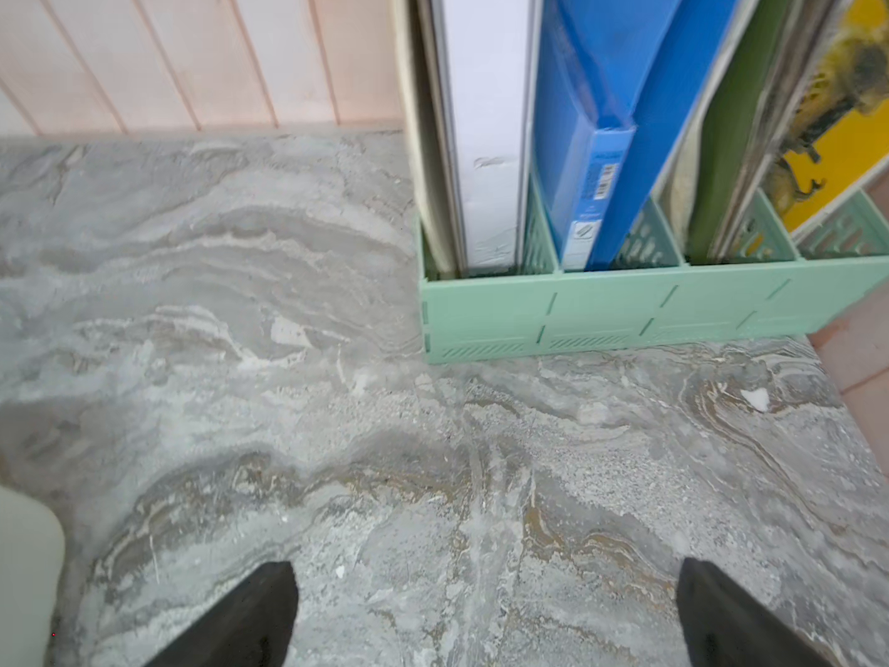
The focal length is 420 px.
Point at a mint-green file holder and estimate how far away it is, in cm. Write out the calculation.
Location: (783, 287)
Opposite edges: (659, 209), (670, 343)
Span in pixels = sqrt((670 - 659)^2 + (343 - 209)^2) = 134 px
Actual span ≈ 9.9 cm
Depth = focal length * actual span / span in pixels = 420 * 9.9 / 134 = 31.0 cm
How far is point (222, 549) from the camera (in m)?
0.25
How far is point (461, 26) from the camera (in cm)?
17.9
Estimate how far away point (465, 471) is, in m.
0.28
